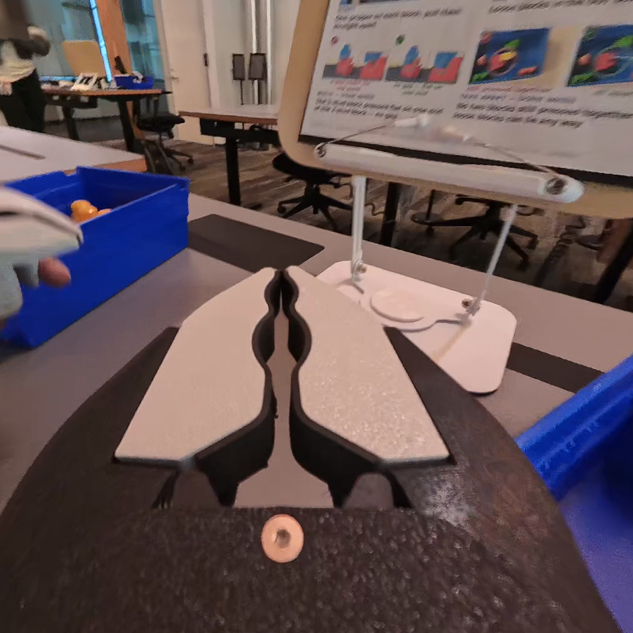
Camera distance of the blue bin at (123, 243)? 14.9 in
Could you estimate how far the person at (7, 77) is from the camera? 74.7 in
Which is the closer of the two, the spot at pixel (370, 192) or the spot at pixel (284, 391)? the spot at pixel (284, 391)
